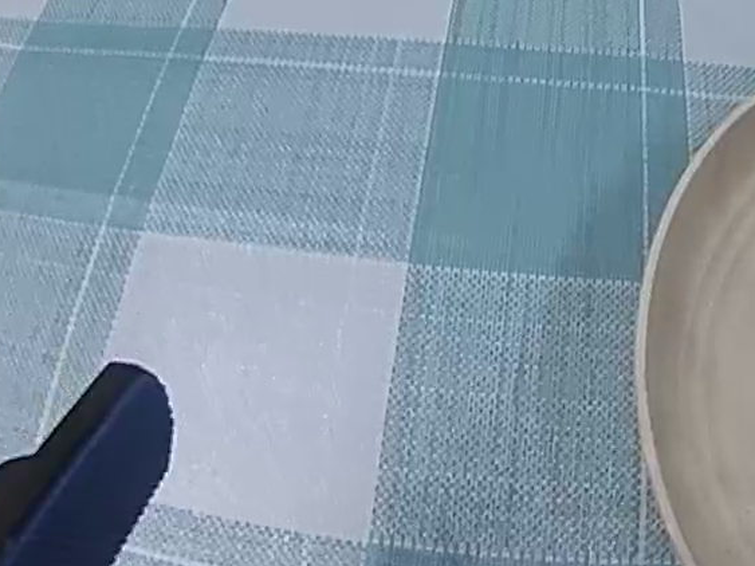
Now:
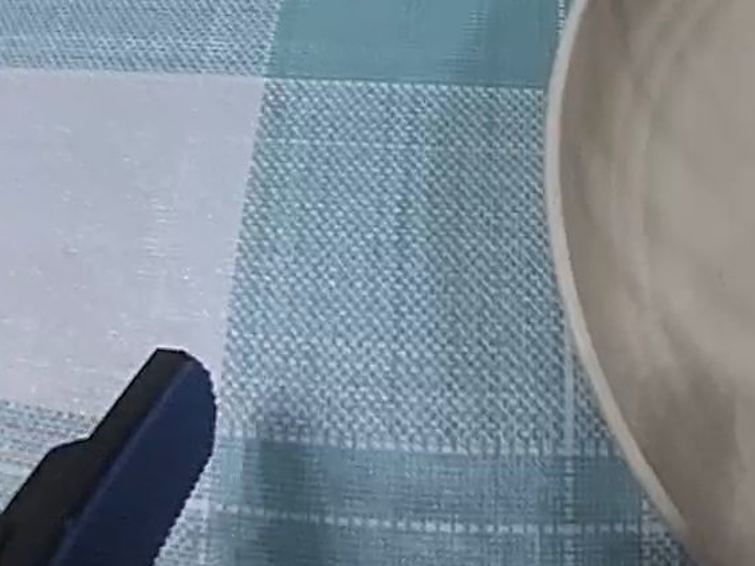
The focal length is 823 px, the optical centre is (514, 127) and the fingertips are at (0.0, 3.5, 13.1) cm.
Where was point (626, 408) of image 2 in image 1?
[687, 529]
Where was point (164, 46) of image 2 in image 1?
[320, 229]
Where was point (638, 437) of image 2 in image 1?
[695, 551]
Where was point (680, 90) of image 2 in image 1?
[741, 282]
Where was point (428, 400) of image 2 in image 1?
[536, 522]
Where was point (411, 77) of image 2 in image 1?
[525, 268]
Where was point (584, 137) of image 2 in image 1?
[666, 319]
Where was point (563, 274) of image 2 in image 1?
[644, 425]
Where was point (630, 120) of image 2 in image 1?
[701, 301]
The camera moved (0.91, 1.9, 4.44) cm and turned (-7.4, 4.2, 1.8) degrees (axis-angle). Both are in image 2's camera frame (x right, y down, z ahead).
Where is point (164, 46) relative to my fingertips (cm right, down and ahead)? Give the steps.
Match in image 1: (320, 229)
Lens distortion: too large to triangulate
Estimated depth ≈ 16.5 cm
Right of the camera ≈ -7.5 cm
Down from the camera ≈ -1.8 cm
From the fingertips = (right, down, depth) − fingertips = (-7.5, -1.8, 16.5) − (0.0, 3.5, 13.1) = (-7.5, -5.3, 3.4) cm
Between the fingers? no
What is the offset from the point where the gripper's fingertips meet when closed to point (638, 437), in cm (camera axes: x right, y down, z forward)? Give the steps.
Match in image 1: (695, 551)
Lens distortion: too large to triangulate
Estimated depth ≈ 11.5 cm
Right of the camera ≈ 1.8 cm
Down from the camera ≈ 4.6 cm
From the fingertips = (right, down, depth) − fingertips = (1.8, 4.6, 11.5) − (0.0, 3.5, 13.1) = (1.8, 1.1, -1.6) cm
Between the fingers? yes
